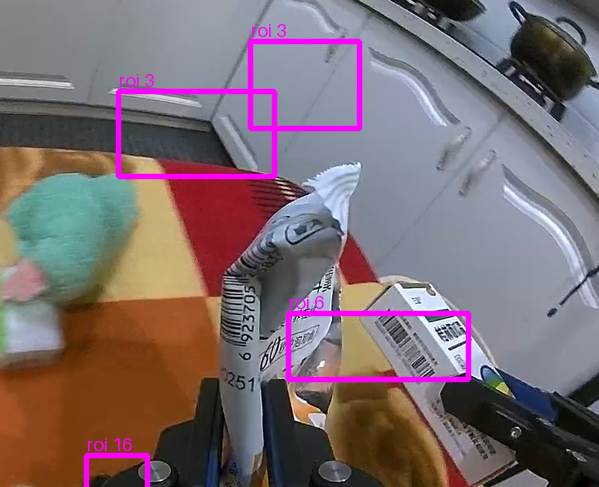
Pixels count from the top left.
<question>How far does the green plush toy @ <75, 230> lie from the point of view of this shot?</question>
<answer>About 0.173 metres.</answer>
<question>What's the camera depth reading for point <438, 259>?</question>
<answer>The camera is 0.793 metres from point <438, 259>.</answer>
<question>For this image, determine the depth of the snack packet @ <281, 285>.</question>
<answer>Around 0.105 metres.</answer>
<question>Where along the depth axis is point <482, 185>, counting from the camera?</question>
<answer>Around 0.722 metres.</answer>
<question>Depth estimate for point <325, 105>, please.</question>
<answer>Close to 1.046 metres.</answer>
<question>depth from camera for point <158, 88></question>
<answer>I'd say 1.301 metres.</answer>
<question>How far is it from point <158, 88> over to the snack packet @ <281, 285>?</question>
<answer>roughly 1.395 metres</answer>
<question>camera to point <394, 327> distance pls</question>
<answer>About 0.190 metres.</answer>
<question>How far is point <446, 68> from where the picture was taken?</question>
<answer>Maybe 0.774 metres.</answer>
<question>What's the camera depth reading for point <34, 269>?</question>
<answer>Estimated at 0.163 metres.</answer>
